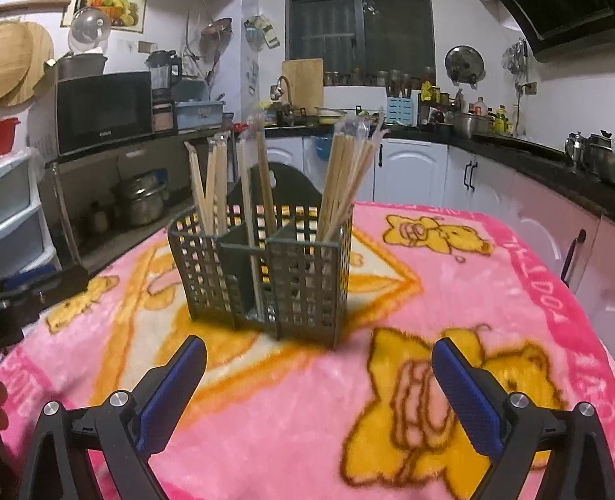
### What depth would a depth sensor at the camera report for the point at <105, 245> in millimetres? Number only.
894

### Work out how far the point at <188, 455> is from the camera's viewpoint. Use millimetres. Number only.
155

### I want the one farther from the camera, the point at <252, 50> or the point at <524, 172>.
point at <252, 50>

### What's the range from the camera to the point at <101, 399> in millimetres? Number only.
188

